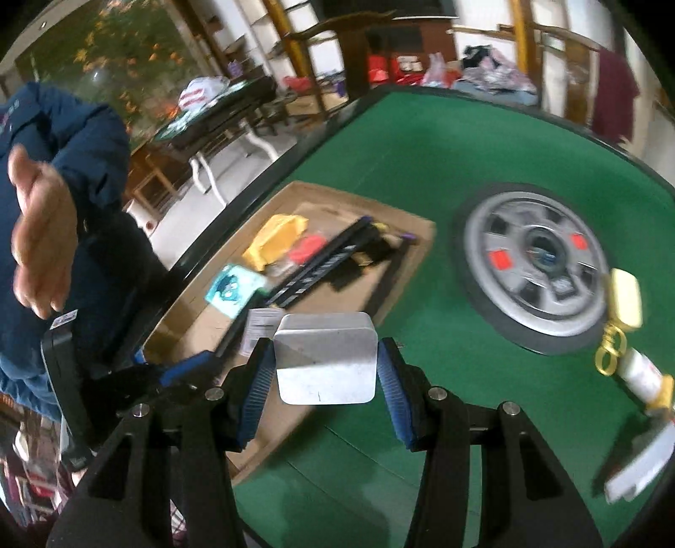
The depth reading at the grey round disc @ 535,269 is 200 millimetres.
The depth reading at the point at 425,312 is 224 millimetres.
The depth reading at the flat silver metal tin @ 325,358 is 118 millimetres.
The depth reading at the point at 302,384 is 116 millimetres.
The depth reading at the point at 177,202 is 2240 millimetres.
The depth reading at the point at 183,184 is 2351 millimetres.
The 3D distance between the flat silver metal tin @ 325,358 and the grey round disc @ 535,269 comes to 234 millimetres.
